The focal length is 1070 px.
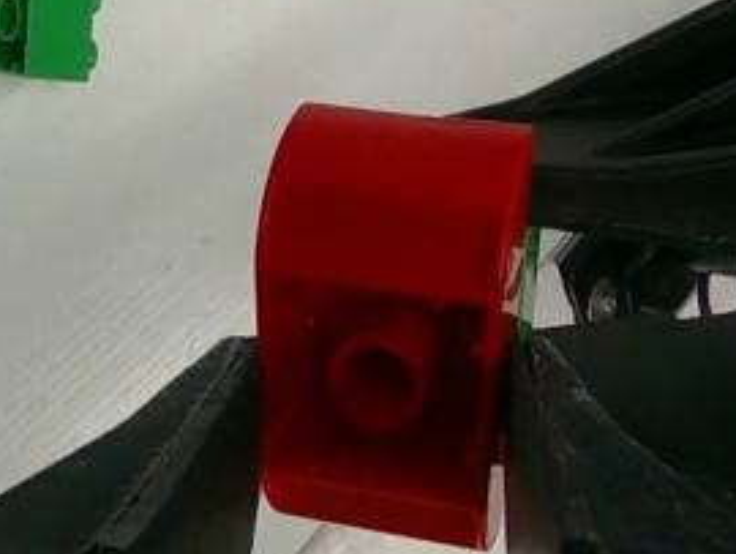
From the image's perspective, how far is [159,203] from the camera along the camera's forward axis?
0.360m

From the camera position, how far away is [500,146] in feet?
0.436

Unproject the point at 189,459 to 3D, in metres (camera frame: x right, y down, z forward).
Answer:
(-0.017, 0.017, 0.100)

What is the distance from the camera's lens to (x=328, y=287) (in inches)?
5.28

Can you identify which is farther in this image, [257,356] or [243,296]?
[243,296]

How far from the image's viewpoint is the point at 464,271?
12.8 centimetres

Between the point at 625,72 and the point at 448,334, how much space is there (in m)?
0.061

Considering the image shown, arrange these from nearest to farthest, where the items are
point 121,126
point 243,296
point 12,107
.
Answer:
point 12,107 < point 121,126 < point 243,296

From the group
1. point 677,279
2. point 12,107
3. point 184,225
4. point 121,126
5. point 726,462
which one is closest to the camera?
point 726,462

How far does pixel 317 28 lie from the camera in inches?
15.49

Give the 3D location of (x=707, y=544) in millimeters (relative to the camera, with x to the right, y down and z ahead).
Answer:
(25, 20, 78)

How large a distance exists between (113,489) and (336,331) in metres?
0.049

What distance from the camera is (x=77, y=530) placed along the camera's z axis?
83mm

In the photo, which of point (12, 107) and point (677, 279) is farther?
point (677, 279)

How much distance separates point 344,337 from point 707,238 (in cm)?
4.9

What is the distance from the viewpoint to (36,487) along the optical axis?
9.4 cm

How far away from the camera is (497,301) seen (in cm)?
12.8

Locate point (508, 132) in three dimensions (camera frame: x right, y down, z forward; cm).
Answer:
(1.8, -1.8, 13.5)

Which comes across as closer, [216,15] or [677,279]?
[216,15]

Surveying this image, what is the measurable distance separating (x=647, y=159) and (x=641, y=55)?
3.6 cm

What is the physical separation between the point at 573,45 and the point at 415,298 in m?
0.411

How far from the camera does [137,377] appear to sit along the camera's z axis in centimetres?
36.9
